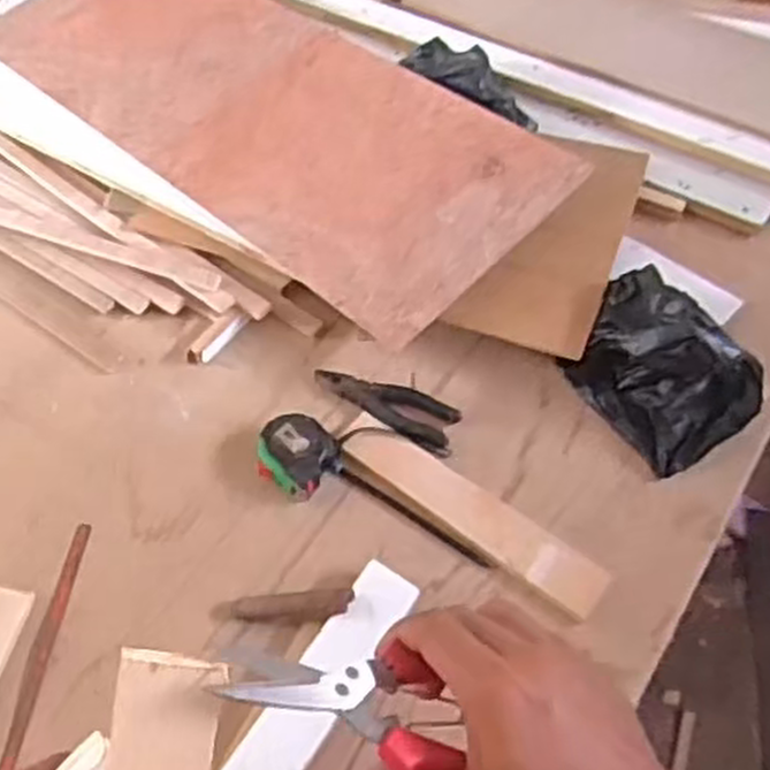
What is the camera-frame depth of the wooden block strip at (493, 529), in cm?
82.7
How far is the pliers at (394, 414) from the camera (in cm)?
90.0
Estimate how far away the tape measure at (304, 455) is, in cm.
86.6
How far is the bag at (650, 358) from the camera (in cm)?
87.1
